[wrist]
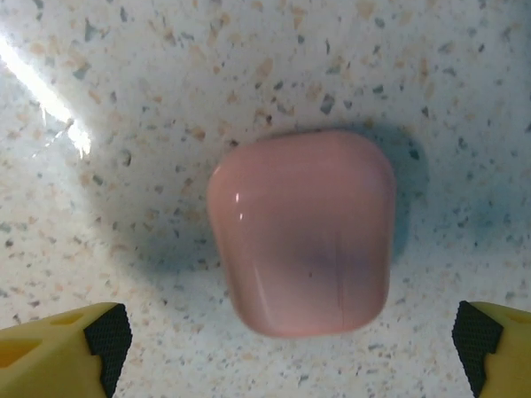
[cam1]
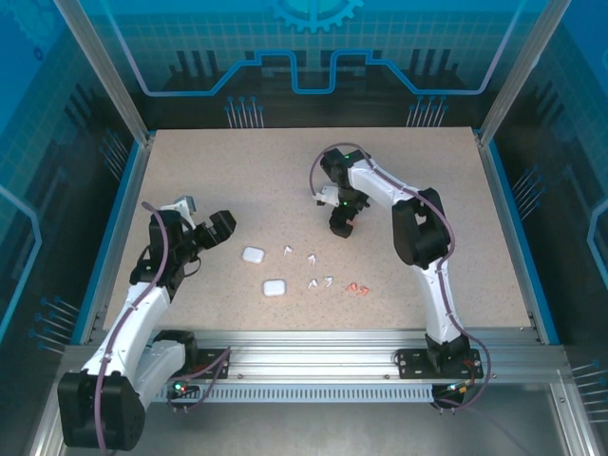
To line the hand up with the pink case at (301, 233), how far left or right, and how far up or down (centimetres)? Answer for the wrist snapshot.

right: 0.3 cm, up: 2.7 cm

